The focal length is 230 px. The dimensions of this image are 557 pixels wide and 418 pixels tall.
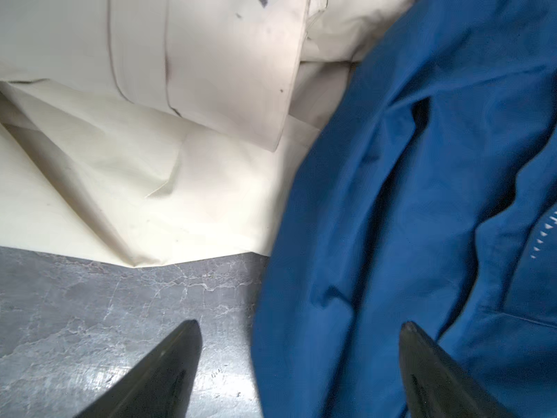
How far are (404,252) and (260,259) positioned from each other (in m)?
0.135

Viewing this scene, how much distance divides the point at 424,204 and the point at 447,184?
0.028 m

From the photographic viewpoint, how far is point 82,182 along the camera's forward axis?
0.187 m

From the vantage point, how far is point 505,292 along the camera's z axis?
0.676 feet

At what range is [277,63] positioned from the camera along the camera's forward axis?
0.361 feet

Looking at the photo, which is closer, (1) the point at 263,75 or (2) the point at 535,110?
(1) the point at 263,75

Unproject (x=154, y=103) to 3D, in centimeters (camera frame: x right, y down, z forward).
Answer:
(-6.0, -4.8, 11.9)

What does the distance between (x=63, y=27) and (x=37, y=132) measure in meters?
0.112

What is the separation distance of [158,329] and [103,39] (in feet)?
0.645

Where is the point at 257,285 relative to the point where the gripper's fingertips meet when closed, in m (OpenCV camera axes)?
(-0.029, 0.023, 0.143)

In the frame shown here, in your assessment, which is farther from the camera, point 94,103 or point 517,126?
point 517,126

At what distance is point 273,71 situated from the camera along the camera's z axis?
11.1 centimetres

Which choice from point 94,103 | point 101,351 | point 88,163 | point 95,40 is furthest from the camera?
point 101,351

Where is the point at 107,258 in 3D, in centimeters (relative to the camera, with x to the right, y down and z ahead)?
(-12.6, 3.4, 18.6)

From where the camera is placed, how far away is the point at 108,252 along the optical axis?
186 mm

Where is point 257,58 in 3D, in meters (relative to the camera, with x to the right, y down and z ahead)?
(-0.009, -0.066, 0.109)

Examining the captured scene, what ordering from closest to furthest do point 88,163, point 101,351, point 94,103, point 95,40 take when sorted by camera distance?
point 95,40
point 94,103
point 88,163
point 101,351

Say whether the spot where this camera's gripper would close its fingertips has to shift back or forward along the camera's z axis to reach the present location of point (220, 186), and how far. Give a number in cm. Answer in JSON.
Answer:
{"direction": "forward", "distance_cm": 8.2}

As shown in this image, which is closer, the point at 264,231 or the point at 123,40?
the point at 123,40

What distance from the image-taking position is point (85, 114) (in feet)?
0.472

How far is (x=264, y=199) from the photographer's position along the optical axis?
19.9cm

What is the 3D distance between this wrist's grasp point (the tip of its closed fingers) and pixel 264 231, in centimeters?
11.7

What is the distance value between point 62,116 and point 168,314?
0.156 metres

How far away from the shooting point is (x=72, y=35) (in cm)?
10.4

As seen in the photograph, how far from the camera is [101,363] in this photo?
19.8 cm

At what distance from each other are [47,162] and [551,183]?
1.320 feet

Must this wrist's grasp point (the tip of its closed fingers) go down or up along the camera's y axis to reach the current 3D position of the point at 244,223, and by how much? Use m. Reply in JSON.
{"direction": "up", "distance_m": 0.037}
